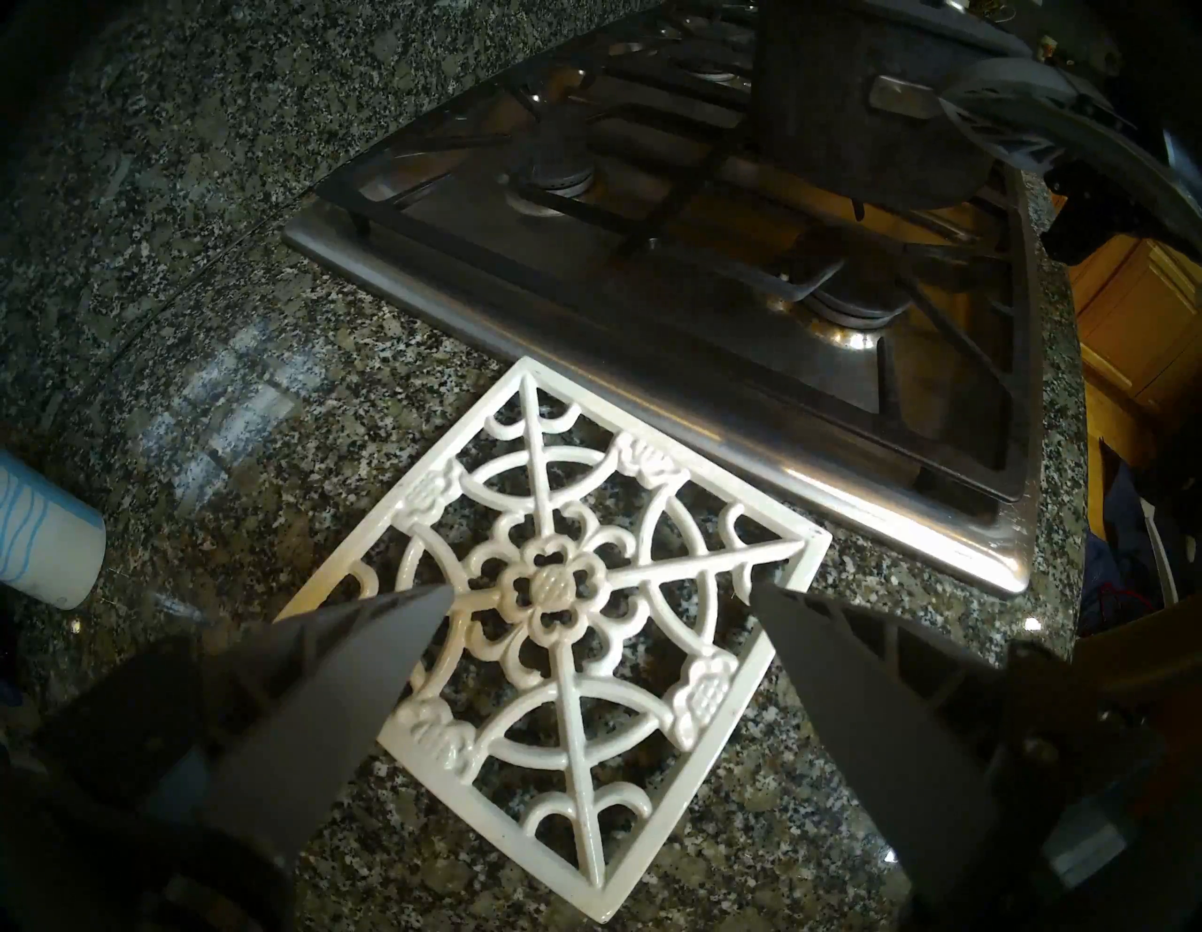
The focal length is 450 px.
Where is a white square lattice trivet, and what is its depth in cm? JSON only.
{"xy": [440, 749], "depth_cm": 15.5}
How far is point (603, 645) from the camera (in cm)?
17.1
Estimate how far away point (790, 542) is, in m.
0.190
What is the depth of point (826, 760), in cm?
16.7
